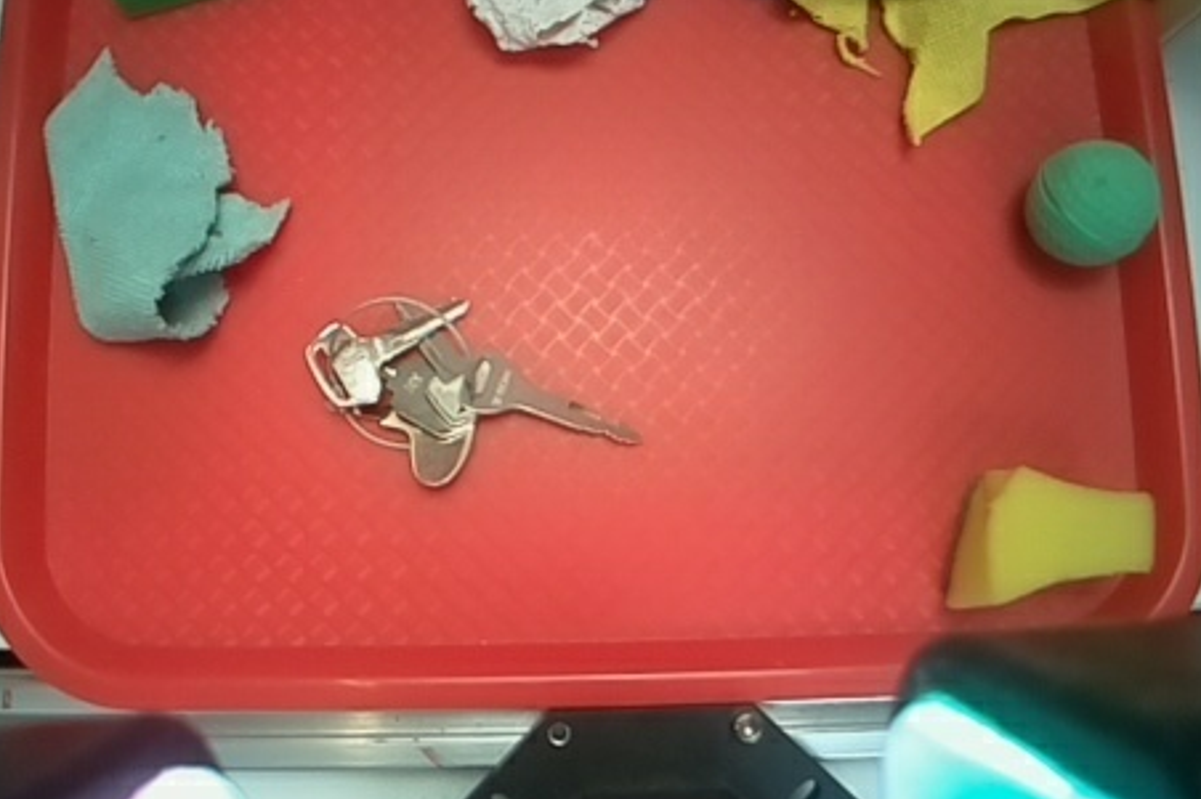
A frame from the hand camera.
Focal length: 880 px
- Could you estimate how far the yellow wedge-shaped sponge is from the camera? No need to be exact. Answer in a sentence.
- Its depth is about 283mm.
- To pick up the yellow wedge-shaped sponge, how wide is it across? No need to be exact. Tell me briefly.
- Around 37mm across.
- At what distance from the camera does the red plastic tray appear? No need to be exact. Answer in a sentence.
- The depth is 298mm.
